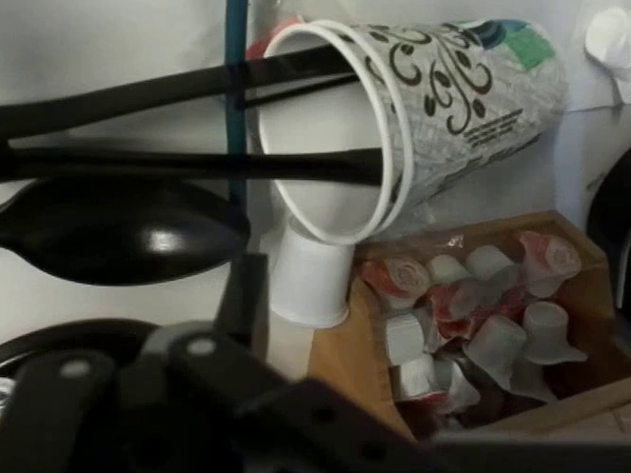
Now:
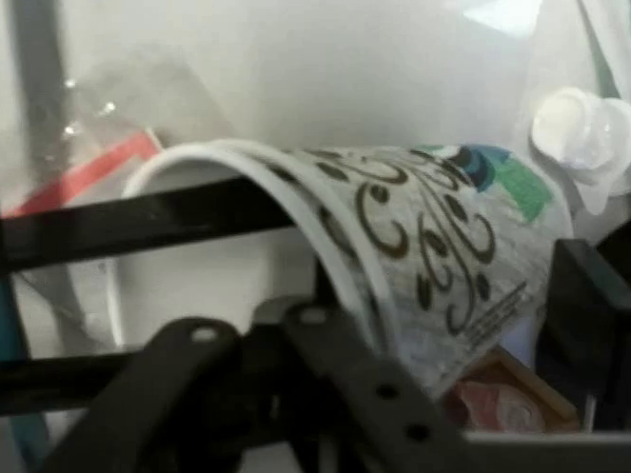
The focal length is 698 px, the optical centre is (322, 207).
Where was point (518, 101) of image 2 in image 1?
[575, 17]
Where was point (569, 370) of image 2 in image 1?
[609, 233]
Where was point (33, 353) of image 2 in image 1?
[247, 152]
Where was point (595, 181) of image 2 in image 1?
[629, 78]
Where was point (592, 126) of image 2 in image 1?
[628, 35]
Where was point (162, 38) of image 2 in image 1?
out of view
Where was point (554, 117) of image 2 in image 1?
[601, 29]
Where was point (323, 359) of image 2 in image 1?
on the gripper
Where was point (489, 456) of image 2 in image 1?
on the gripper
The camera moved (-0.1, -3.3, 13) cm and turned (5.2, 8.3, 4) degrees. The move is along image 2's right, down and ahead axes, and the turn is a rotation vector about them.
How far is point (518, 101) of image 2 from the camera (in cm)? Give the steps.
In image 1: (575, 17)
Lens distortion: small
Corrected for the turn = (575, 17) rotated by (-5.2, -8.3, -4) degrees = (451, 77)
Shift in x = 451 - 518 = -67 px
Pixels from centre = 451 - 322 = 129 px
Depth = (focal length · move right - pixels from centre · move ahead) / shift = (698 · (-0.1) - 129 · 13) / (-67) = (-69.8 - 1677) / (-67) = -1746.8 / (-67) = 26.1 cm
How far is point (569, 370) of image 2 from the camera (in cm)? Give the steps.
In image 1: (609, 233)
Lens distortion: small
Corrected for the turn = (609, 233) rotated by (-5.2, -8.3, -4) degrees = (501, 278)
Shift in y = 278 - 370 = -92 px
Pixels from centre = 278 - 207 = 71 px
Depth = (focal length · move down - pixels from centre · move ahead) / shift = (698 · (-3.3) - 71 · 13) / (-92) = (-2303.4 - 923) / (-92) = -3226.4 / (-92) = 35.1 cm
